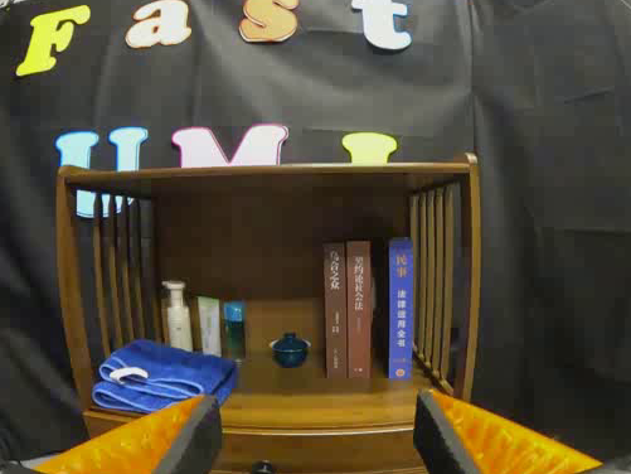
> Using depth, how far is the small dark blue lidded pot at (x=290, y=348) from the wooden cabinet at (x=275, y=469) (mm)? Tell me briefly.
286 mm or so.
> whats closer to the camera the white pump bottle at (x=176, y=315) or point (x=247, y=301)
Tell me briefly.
The white pump bottle at (x=176, y=315), by the look of it.
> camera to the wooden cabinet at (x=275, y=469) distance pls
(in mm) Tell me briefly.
The wooden cabinet at (x=275, y=469) sits about 457 mm away.
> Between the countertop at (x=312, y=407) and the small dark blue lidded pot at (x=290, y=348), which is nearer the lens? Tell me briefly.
That's the countertop.
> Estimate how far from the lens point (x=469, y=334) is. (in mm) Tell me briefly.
It's about 473 mm away.
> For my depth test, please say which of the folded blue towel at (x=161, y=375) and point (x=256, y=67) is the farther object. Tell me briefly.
Point (x=256, y=67), it's more distant.
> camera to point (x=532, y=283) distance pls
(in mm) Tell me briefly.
1023 mm or so.
